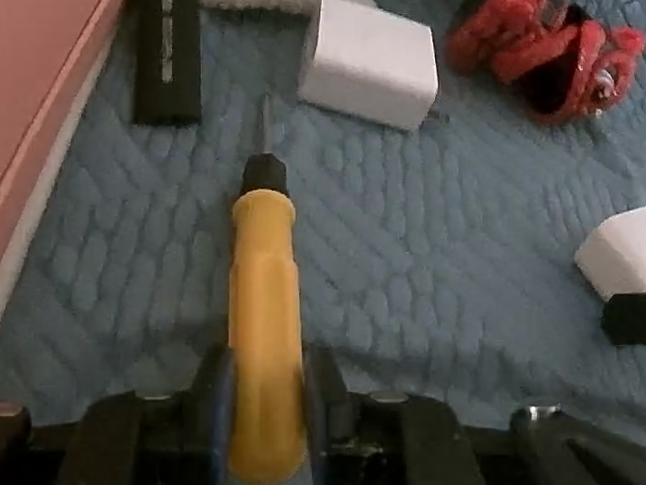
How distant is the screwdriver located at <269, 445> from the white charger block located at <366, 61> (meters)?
0.168 m.
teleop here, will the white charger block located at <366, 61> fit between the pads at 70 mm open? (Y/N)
Y.
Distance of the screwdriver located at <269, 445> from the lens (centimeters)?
13.3 cm.
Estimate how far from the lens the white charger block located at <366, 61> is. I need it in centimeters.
26.2 cm.
